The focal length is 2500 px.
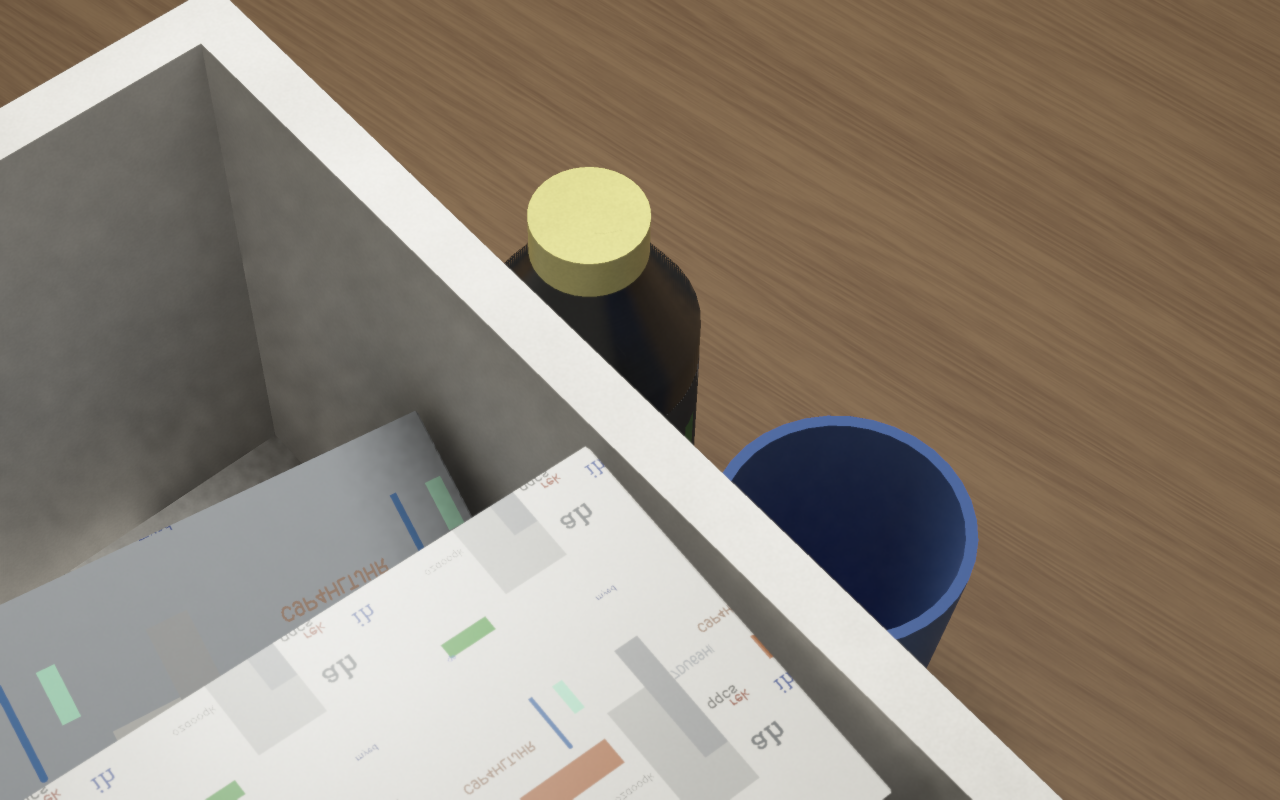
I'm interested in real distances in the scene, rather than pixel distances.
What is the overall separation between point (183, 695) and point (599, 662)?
110 mm

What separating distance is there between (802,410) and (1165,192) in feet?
0.476

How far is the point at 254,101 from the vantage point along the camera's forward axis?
0.585 metres

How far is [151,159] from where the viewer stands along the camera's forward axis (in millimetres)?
608

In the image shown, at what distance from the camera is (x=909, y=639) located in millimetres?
595

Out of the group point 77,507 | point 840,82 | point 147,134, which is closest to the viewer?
point 147,134

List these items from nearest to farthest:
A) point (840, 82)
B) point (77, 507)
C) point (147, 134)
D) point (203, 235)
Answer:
1. point (147, 134)
2. point (203, 235)
3. point (77, 507)
4. point (840, 82)

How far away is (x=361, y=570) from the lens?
583 millimetres

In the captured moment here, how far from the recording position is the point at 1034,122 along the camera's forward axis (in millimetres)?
806

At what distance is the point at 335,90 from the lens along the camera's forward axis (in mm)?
809

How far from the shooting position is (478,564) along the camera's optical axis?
0.504 m

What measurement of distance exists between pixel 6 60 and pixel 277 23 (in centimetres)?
8.8

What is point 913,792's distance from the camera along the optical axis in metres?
0.505

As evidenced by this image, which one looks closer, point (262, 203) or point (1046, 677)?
point (262, 203)

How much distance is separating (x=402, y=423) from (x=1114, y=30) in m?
0.340

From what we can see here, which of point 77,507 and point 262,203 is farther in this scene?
point 77,507

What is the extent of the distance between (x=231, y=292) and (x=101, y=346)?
4.1 cm

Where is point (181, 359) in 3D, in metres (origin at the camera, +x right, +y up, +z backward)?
(-0.123, 0.011, -0.672)

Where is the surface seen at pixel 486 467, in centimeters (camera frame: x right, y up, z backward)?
(-3.7, -1.6, -59.9)

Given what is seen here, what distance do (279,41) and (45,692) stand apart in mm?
334

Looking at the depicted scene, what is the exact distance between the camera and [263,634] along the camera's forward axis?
56.7cm

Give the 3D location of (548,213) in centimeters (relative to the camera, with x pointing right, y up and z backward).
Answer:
(-2.2, 4.5, -60.5)
